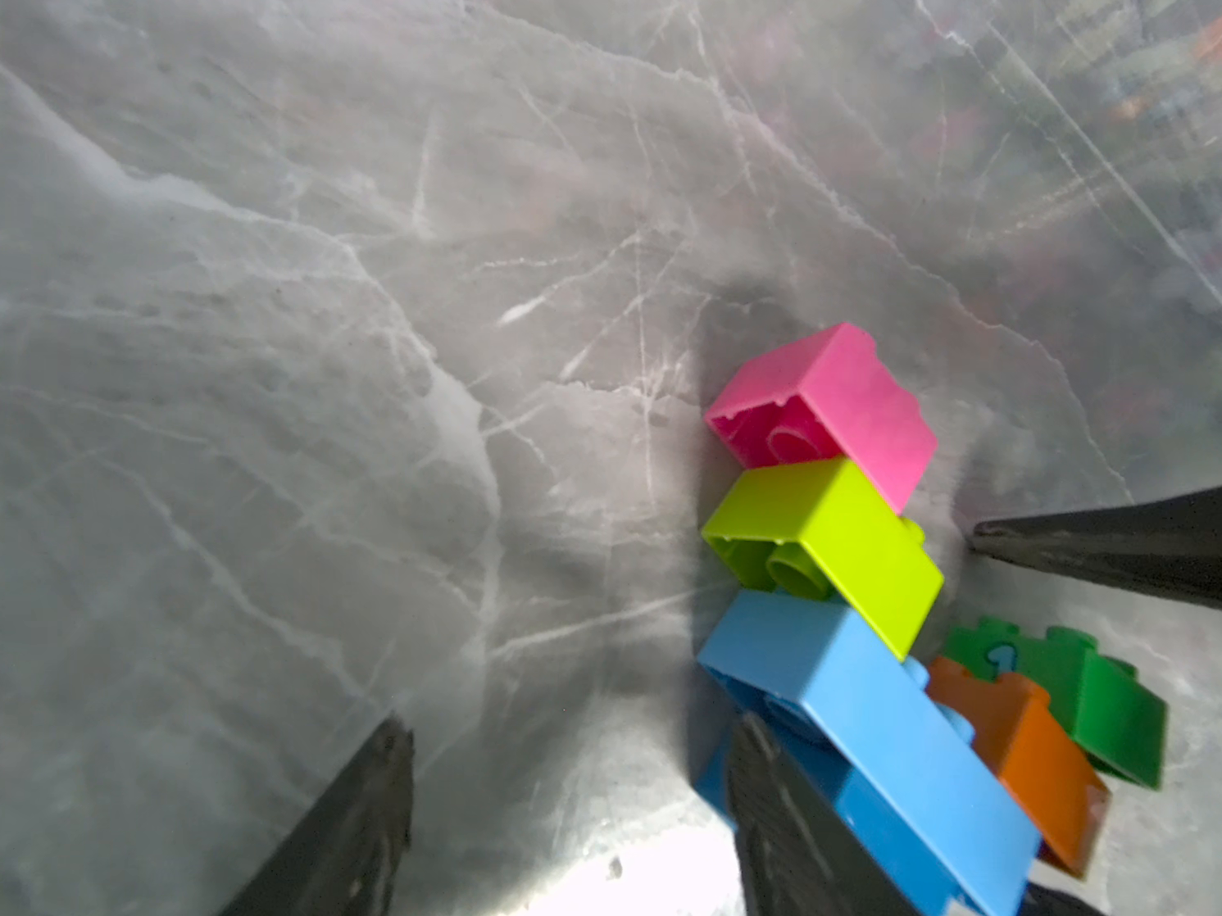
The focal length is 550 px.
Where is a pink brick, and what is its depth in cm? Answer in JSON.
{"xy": [834, 407], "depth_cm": 10.0}
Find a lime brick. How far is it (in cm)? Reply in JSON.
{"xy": [834, 544], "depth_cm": 9.4}
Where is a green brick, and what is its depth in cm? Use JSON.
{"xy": [1082, 687], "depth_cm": 11.1}
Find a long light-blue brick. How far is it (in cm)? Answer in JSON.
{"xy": [885, 739], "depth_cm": 9.1}
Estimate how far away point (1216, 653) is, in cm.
18.8
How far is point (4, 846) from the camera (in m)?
0.076
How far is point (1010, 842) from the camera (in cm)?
9.7
